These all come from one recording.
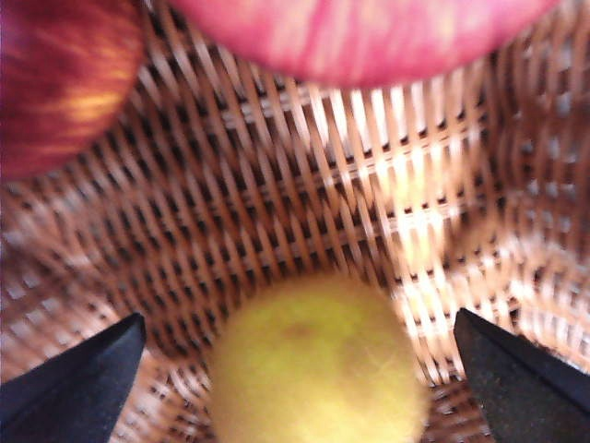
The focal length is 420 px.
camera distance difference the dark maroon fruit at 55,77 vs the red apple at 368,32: 20 mm
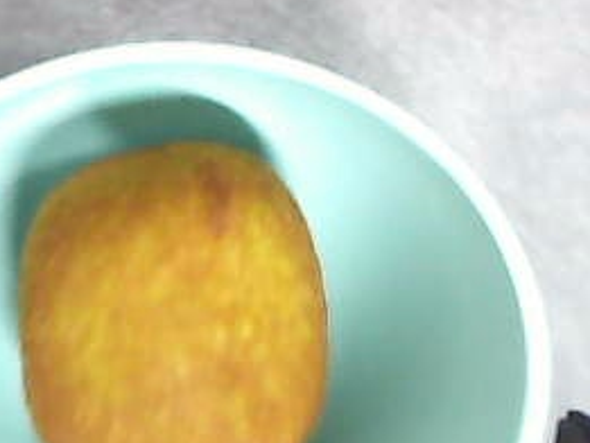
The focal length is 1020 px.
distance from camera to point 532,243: 227 mm
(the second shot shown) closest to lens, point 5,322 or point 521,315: point 521,315
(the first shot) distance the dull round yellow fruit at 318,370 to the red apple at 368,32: 72 mm
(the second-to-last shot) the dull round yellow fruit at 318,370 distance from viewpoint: 94 mm
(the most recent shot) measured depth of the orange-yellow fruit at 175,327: 176 mm
